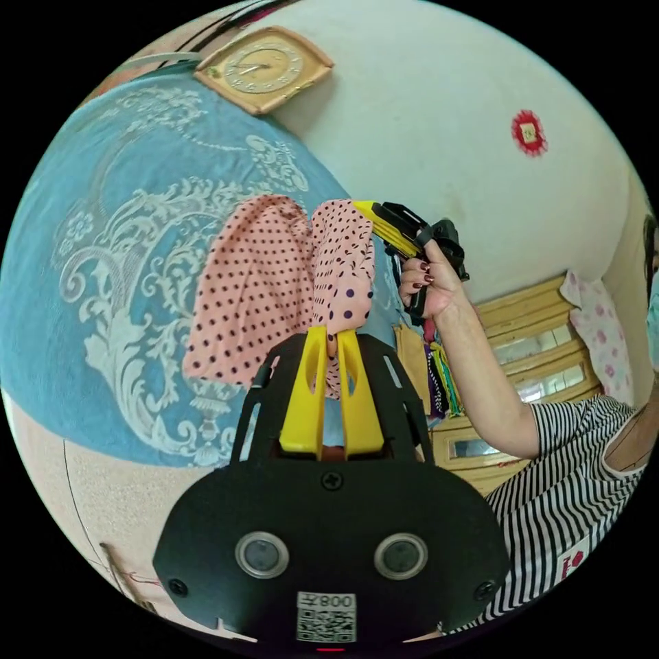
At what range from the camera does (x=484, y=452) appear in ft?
4.517

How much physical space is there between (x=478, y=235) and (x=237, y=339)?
1749 mm

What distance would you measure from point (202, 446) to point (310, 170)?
0.978 metres

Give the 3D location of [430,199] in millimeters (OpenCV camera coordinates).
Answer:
(634, -862, 950)

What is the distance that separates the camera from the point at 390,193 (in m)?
0.955

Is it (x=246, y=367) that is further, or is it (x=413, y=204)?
(x=413, y=204)

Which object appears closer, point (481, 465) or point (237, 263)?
point (237, 263)

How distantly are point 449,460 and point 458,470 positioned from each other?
151mm

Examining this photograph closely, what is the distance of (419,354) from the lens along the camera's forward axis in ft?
3.476

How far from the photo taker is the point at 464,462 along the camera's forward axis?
143.8 cm

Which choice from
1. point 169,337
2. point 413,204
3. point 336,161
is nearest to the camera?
point 169,337

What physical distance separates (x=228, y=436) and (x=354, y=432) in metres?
0.232

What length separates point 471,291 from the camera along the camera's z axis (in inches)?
69.45

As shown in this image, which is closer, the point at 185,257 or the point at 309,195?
the point at 185,257

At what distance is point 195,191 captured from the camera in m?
0.250

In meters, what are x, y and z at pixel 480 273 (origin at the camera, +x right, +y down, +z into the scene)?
(1.467, -0.607, 1.507)

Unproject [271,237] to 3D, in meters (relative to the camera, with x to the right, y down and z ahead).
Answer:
(-0.117, -0.193, 0.342)

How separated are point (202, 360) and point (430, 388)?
3.955ft

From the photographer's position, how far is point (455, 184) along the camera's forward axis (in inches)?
32.23

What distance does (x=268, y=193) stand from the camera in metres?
0.420

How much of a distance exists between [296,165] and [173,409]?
33.75 inches

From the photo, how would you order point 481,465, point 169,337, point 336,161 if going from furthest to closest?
1. point 481,465
2. point 336,161
3. point 169,337

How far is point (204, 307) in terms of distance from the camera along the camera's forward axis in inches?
9.25
